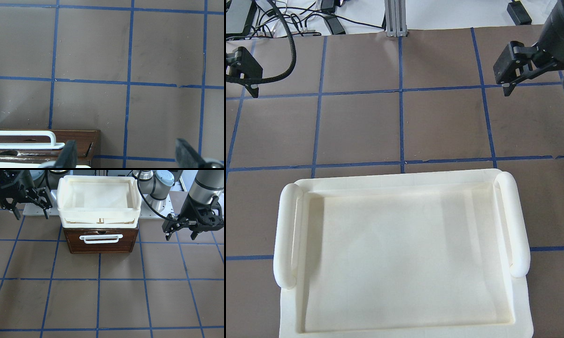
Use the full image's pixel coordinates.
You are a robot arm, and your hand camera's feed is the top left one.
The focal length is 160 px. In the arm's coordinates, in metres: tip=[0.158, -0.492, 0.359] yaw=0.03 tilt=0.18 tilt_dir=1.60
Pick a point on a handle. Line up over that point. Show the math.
Handle: at (28, 133)
Going straight down, the gripper lands at: (118, 110)
Gap right in the picture ≈ -0.231 m
Gap up in the picture ≈ -0.043 m
Picture right, in the arm's axes = (cos(yaw), sin(yaw)) = (cos(0.03), sin(0.03)) = (1.000, 0.030)
Picture up, in the arm's axes = (-sin(yaw), cos(yaw)) = (-0.030, 1.000)
Move = gap right * picture right + gap up * picture up = -0.231 * (1.000, 0.030) + (-0.043) * (-0.030, 1.000) = (-0.230, -0.050) m
Target = tip + move = (0.158, -0.492) + (-0.230, -0.050) = (-0.072, -0.542) m
Distance to move = sqrt((-0.230)^2 + (-0.050)^2) = 0.235 m
Lined up already (within 0.02 m)? 0.235 >= 0.02, so no
